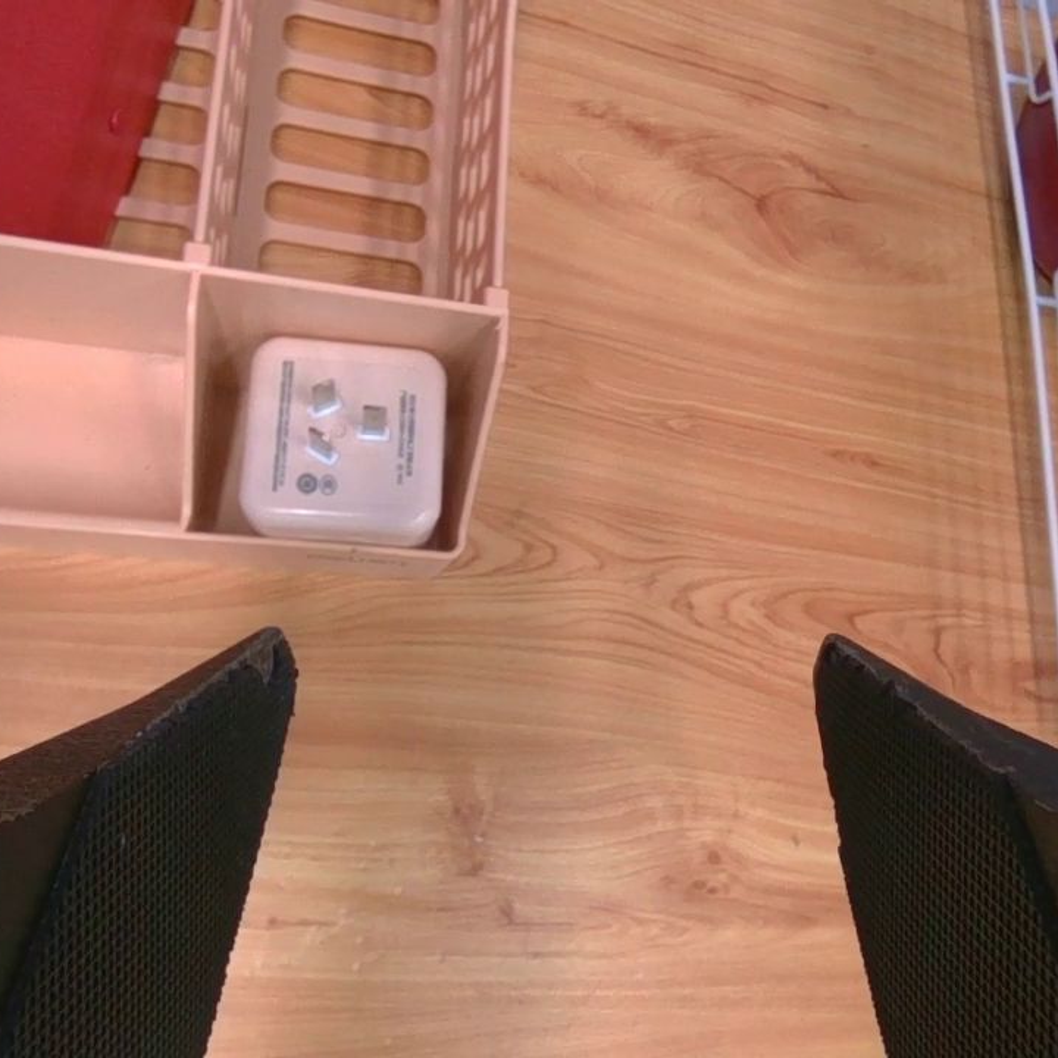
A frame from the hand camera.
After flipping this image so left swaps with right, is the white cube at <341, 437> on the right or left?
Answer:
right
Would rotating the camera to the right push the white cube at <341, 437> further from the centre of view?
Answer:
yes
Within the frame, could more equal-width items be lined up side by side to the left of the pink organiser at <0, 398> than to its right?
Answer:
no
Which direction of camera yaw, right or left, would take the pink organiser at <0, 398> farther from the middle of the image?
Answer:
right
